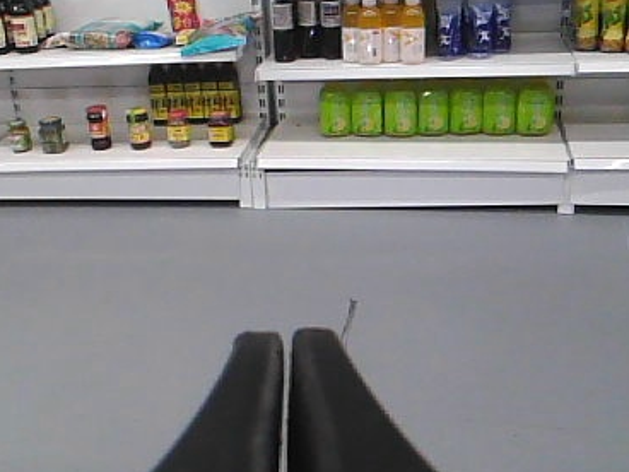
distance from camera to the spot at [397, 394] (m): 1.69
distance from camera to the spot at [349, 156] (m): 2.47
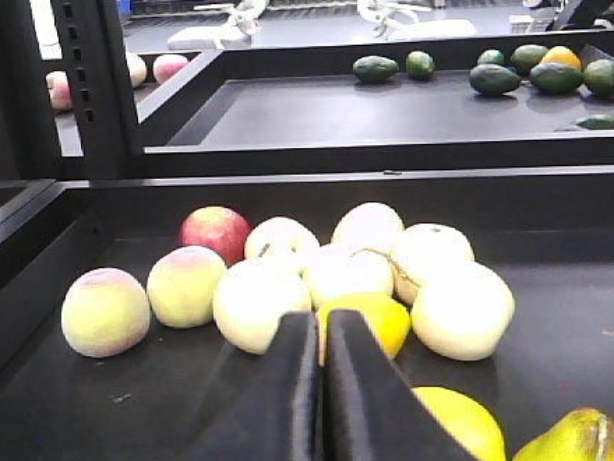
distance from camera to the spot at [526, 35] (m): 1.49
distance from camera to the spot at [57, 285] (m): 0.76
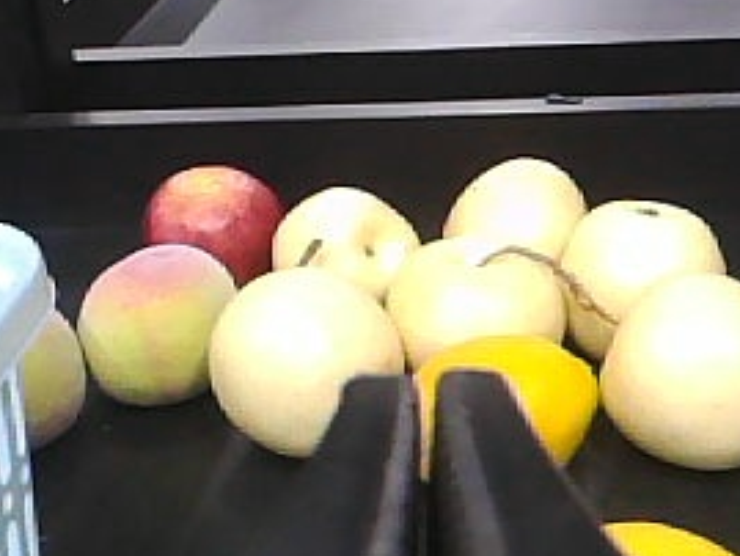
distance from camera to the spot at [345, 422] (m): 0.10
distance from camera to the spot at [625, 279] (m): 0.63
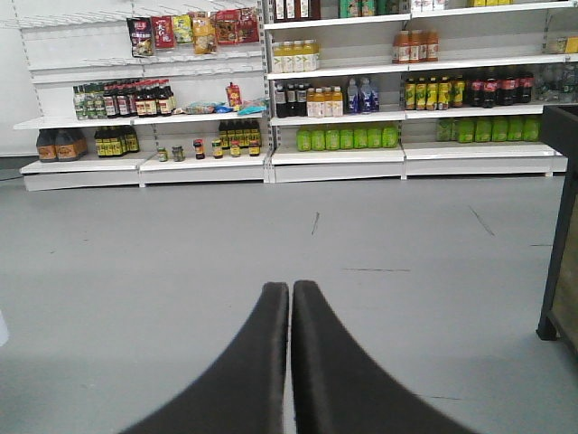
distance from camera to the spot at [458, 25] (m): 2.94
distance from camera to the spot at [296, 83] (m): 3.09
